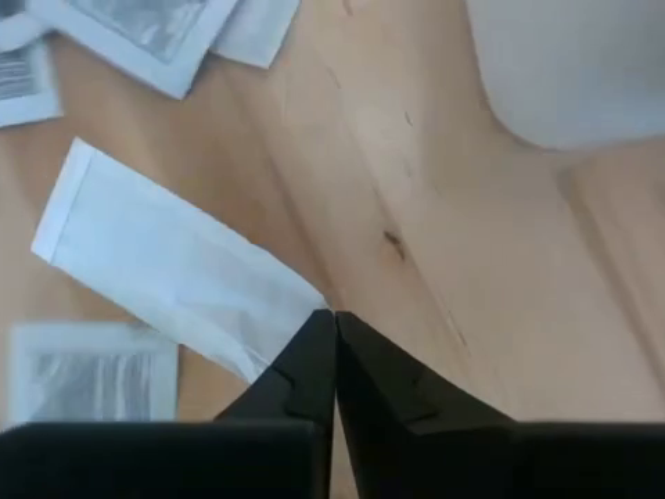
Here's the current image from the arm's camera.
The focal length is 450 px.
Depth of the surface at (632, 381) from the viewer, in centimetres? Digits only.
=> 14.7
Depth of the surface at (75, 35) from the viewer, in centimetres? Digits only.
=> 14.1
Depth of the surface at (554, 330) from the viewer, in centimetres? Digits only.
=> 14.6
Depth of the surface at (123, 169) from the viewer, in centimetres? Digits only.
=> 14.2
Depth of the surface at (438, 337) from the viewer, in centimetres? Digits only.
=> 14.6
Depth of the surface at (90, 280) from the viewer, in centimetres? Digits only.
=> 14.3
